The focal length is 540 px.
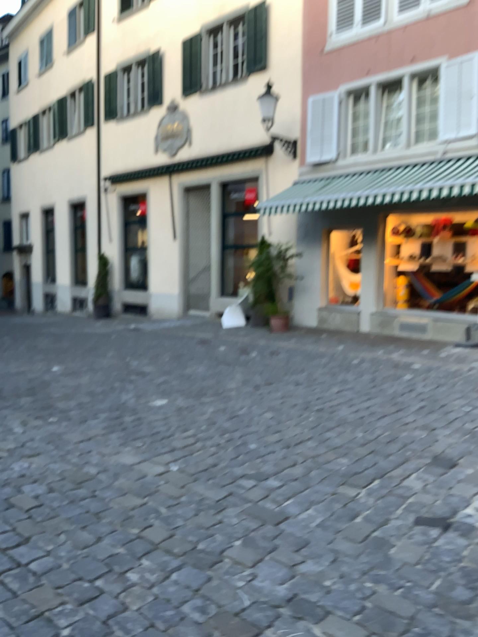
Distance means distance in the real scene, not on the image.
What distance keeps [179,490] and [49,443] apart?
1.19 meters

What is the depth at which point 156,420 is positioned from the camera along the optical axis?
14.2 feet

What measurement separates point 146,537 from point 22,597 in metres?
0.62

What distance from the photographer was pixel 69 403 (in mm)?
4734

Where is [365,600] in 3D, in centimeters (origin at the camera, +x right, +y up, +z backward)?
(50, -112, -209)

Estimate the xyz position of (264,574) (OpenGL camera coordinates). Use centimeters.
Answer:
(11, -109, -222)

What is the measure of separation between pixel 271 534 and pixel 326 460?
3.56 ft

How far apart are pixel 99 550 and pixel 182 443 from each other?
58.3 inches

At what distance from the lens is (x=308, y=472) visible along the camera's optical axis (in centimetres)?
333

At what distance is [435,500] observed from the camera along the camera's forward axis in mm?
2967

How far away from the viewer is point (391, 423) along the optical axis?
173 inches

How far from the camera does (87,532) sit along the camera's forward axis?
2510 millimetres

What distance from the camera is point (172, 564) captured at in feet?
7.43

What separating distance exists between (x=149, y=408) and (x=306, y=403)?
144cm

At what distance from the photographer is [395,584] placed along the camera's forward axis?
2189mm

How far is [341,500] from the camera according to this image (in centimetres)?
296

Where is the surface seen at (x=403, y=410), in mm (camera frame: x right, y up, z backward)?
(1474, -883, -4777)
